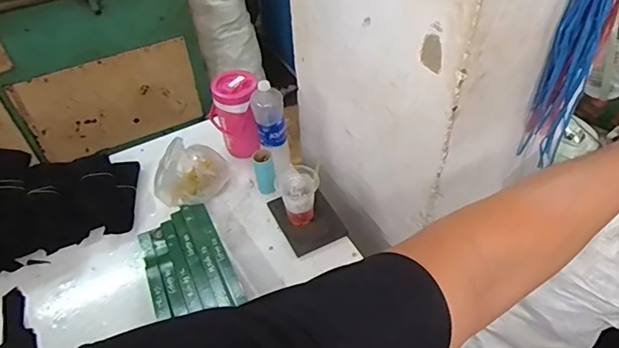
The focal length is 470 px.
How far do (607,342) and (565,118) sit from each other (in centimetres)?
83.1

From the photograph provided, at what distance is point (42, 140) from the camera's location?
2.398m

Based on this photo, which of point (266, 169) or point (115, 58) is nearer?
point (266, 169)

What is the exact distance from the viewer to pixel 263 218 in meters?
1.374

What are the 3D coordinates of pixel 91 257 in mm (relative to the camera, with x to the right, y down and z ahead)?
(-602, 230, 1300)

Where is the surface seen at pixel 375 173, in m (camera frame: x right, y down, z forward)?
(0.182, -0.001, 1.304)

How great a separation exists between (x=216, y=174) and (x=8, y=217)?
0.561 metres

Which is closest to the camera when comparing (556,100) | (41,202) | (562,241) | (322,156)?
(562,241)

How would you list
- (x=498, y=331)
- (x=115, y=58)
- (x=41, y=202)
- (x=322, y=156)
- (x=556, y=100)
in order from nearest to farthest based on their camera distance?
(x=556, y=100)
(x=498, y=331)
(x=41, y=202)
(x=322, y=156)
(x=115, y=58)

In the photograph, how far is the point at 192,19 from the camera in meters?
2.472

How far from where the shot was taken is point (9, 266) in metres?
1.255

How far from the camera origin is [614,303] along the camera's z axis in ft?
3.376

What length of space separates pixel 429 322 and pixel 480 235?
0.254 feet

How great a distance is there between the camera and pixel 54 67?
7.308 feet

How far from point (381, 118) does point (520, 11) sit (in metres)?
0.425

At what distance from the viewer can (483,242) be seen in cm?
33.2

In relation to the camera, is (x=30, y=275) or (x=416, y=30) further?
(x=30, y=275)

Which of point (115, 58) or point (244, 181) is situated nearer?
point (244, 181)

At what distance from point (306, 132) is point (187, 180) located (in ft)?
1.498

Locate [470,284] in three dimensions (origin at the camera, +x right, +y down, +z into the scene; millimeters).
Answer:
(110, 75, 321)

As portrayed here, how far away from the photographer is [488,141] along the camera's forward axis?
3.494ft

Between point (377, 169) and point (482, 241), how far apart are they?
0.957 metres

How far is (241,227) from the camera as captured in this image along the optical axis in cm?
136.4
